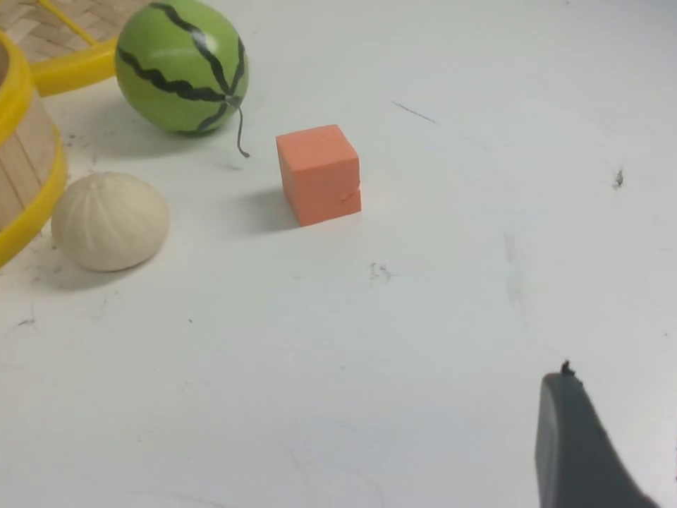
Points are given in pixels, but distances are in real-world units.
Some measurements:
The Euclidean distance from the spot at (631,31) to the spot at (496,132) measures 0.190 m.
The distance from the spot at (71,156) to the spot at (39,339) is 0.150 m.
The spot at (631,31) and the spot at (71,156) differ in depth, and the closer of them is the spot at (71,156).
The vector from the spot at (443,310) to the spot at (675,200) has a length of 0.152 m.
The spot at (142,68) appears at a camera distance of 0.368 m.
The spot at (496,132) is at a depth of 0.395 m.
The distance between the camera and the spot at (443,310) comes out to 0.285 m.
